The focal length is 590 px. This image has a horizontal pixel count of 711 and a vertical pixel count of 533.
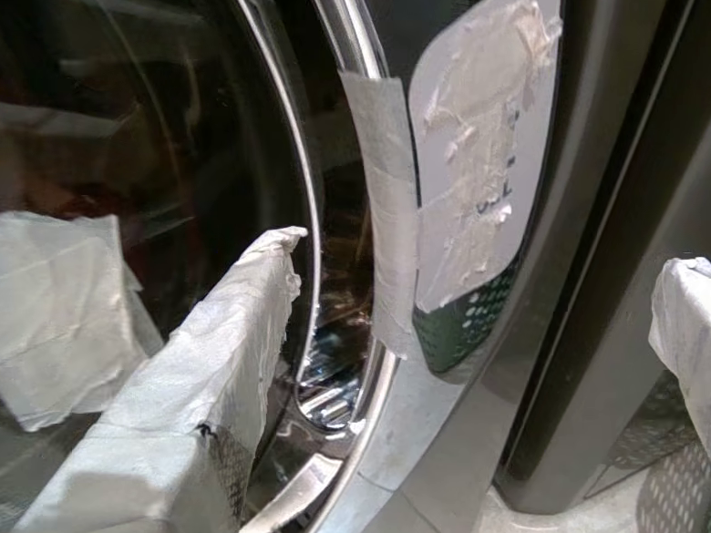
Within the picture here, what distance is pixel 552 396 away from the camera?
41.7 cm

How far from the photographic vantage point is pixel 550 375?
1.313 feet

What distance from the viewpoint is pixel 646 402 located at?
458mm

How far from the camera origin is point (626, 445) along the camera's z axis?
52.8 cm

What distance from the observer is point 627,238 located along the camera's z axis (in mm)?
296

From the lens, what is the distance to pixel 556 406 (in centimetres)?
42.6

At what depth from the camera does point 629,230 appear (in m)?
0.29
